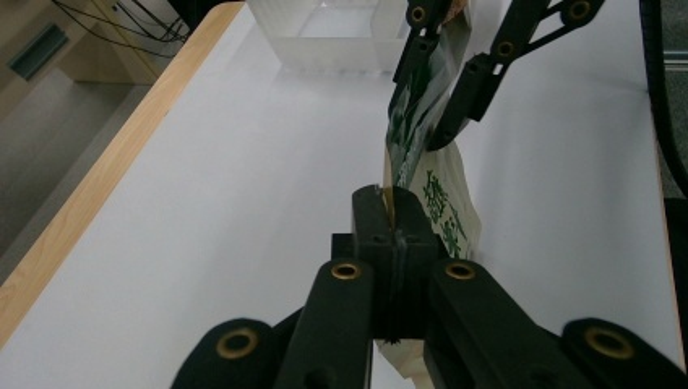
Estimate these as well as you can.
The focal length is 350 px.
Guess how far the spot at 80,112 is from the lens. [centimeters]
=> Depth: 157.9 cm.
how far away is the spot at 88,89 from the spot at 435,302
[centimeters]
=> Roughly 208.7 cm.
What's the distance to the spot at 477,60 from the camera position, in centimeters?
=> That's 13.7 cm.
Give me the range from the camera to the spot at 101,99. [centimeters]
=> 159.7 cm.
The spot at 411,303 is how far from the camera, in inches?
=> That's 3.2 in.
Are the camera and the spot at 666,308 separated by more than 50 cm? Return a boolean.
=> false
